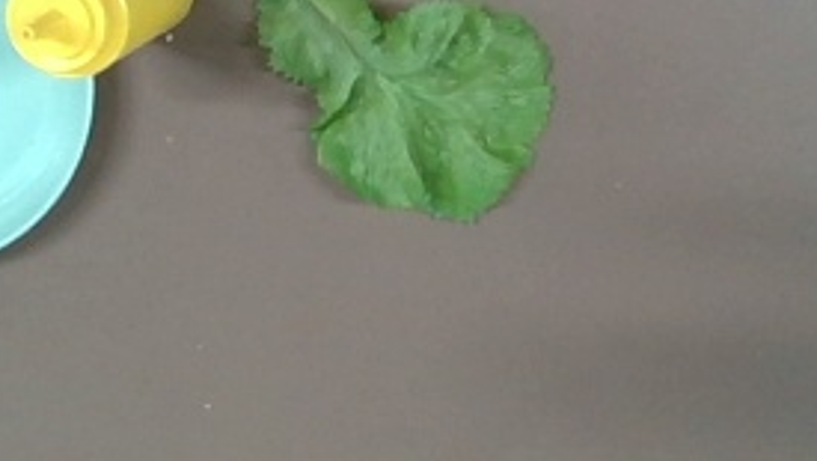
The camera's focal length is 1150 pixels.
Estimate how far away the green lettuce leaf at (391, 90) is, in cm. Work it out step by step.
Real size ≈ 14.6 cm
Edge pixels: (262, 45), (537, 142)
Size in pixels = sqrt((537 - 262)^2 + (142 - 45)^2) = 292 px
Depth = focal length * real size / size in pixels = 1150 * 14.6 / 292 = 57.5 cm
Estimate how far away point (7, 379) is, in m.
0.619
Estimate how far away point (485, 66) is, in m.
0.574
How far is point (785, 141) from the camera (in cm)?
58.9
